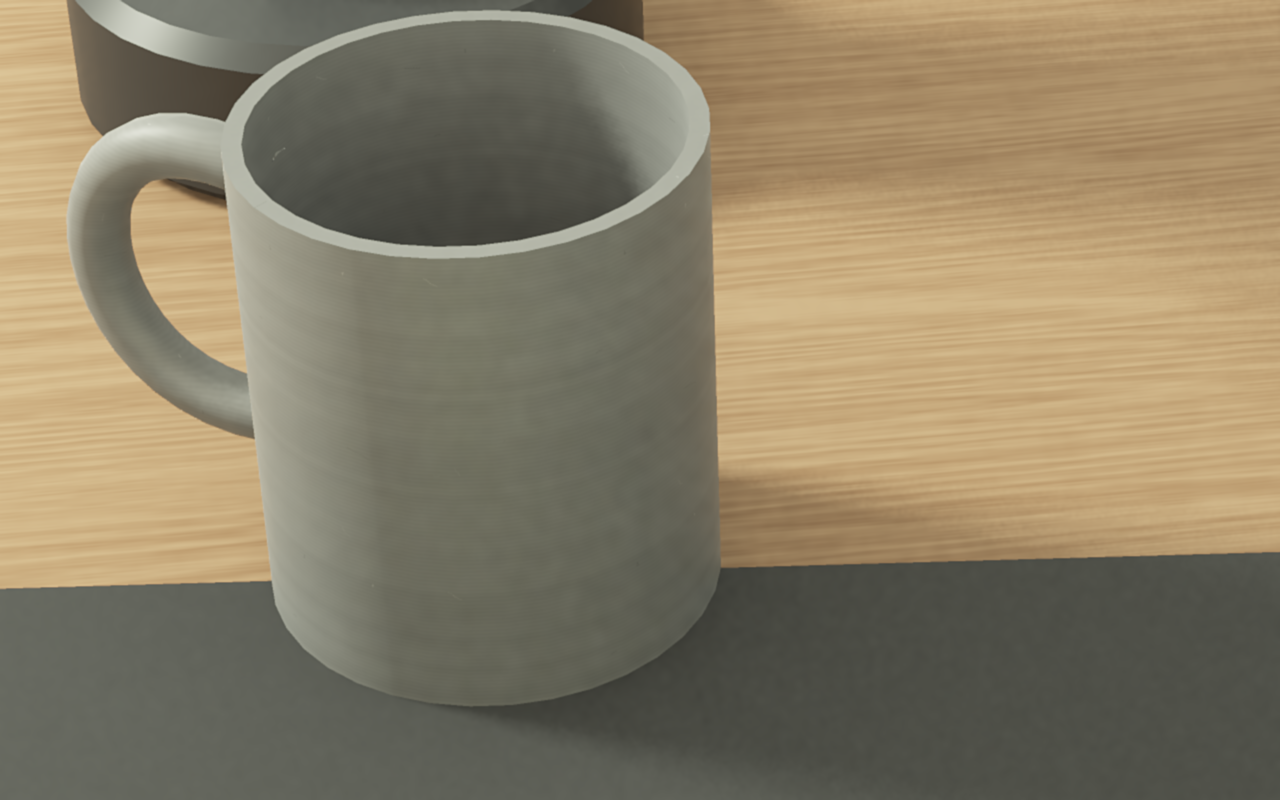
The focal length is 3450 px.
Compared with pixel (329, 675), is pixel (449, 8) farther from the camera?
Yes.
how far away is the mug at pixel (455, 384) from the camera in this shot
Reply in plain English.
The depth is 48.4 cm.
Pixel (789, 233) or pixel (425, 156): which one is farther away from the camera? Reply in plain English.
Pixel (789, 233) is the more distant one.
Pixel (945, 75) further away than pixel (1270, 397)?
Yes.
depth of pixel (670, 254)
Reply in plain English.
Roughly 49.0 cm from the viewpoint.
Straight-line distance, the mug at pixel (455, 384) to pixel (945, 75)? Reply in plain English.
It comes to 21.7 cm.
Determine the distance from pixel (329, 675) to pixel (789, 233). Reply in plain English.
Approximately 14.6 cm.
